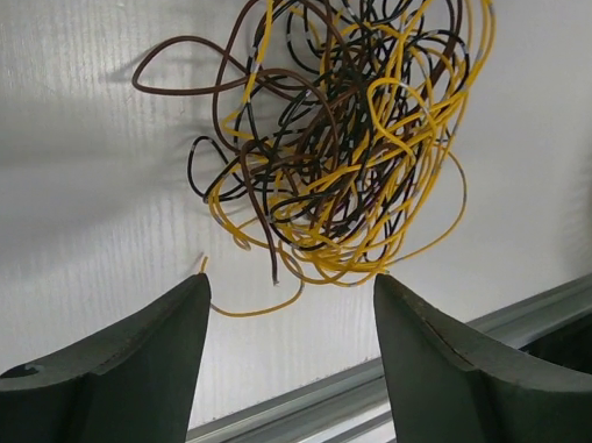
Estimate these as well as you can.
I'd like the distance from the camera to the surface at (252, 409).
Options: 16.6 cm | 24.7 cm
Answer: 24.7 cm
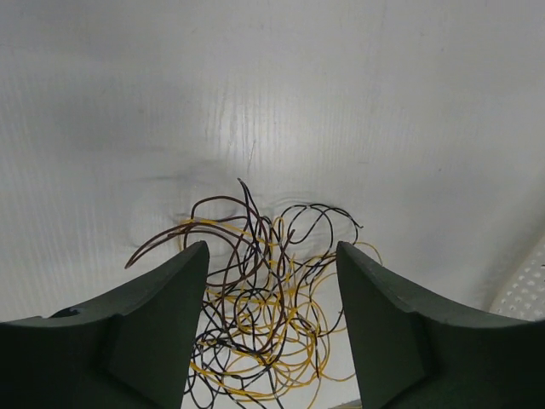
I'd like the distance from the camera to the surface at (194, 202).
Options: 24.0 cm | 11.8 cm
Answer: 24.0 cm
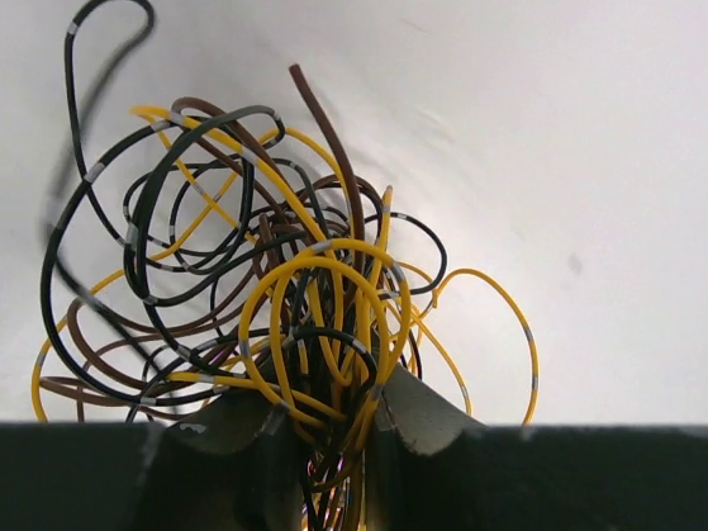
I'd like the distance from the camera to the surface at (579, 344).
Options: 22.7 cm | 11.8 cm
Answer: 22.7 cm
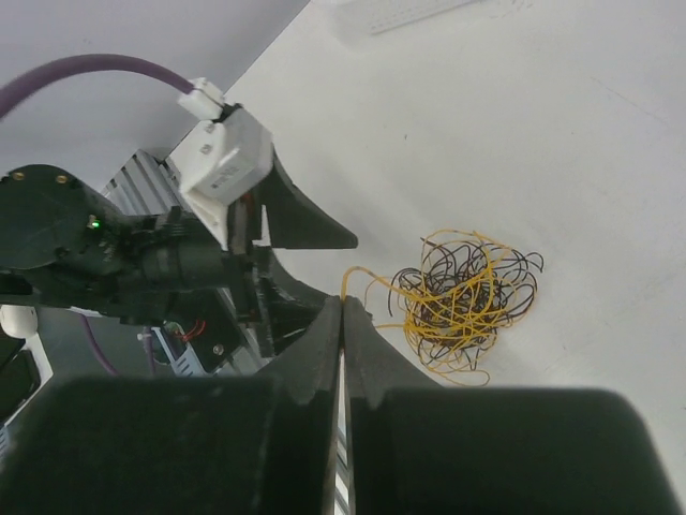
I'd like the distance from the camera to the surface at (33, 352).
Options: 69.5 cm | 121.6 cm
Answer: 69.5 cm
